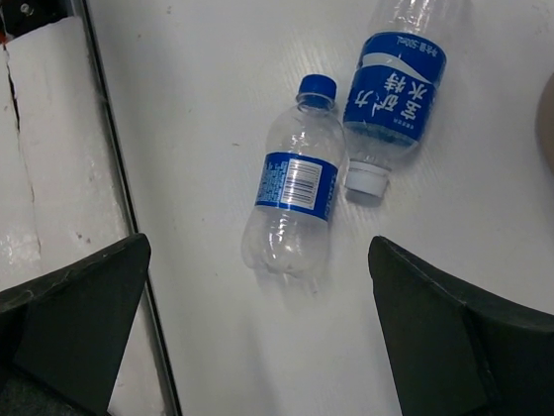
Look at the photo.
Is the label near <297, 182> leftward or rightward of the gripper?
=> Right.
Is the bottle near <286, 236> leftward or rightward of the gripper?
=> Right.
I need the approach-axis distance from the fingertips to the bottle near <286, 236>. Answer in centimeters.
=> 7.1 cm.
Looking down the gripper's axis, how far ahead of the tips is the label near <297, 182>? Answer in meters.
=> 0.102 m.
